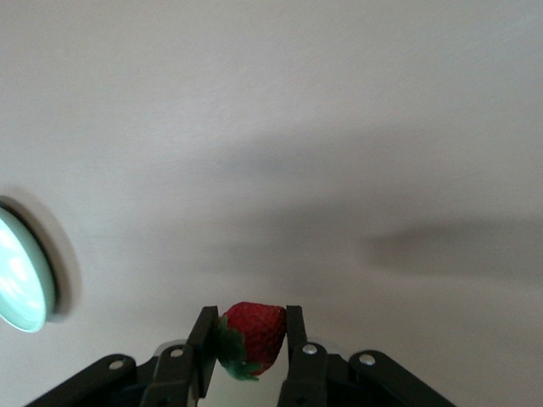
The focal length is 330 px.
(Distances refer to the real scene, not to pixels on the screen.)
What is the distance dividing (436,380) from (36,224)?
1.531 feet

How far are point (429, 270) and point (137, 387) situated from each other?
0.179 metres

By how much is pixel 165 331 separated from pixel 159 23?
0.298m

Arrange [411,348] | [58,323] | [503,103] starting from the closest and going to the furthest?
[503,103], [411,348], [58,323]

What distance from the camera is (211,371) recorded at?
14.0 centimetres

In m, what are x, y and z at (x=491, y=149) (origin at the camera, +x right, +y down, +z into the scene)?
(0.118, -0.030, 0.176)

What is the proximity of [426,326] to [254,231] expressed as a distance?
0.461ft

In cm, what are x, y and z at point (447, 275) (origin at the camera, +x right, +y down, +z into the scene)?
(11.0, 4.4, 20.6)

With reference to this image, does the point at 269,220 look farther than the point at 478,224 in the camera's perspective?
Yes

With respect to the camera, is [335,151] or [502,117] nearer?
[502,117]

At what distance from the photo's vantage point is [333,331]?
0.256 meters

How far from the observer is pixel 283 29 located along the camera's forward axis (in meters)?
0.205

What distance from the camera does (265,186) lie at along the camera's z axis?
24.6 centimetres

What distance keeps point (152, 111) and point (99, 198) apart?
12.6 centimetres

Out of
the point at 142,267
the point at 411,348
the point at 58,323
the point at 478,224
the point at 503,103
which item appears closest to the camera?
the point at 503,103

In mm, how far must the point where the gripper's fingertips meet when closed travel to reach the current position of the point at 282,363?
143

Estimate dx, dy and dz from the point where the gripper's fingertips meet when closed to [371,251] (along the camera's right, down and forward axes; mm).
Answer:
(77, -28, 60)

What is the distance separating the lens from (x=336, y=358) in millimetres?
120

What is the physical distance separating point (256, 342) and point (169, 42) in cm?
22.2

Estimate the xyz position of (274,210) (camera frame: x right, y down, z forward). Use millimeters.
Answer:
(1, 4, 249)

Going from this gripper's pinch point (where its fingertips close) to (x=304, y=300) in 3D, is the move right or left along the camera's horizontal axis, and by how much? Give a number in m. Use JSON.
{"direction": "right", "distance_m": 0.035}

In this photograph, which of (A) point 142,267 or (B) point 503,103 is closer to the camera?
(B) point 503,103

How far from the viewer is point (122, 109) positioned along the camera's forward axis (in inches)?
11.33

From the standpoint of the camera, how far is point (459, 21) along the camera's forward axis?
0.544ft

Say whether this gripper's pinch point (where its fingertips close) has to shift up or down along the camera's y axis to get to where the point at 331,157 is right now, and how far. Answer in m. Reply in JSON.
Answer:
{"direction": "up", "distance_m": 0.091}

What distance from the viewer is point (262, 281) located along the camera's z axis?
10.82 inches

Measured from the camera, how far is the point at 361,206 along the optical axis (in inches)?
8.56
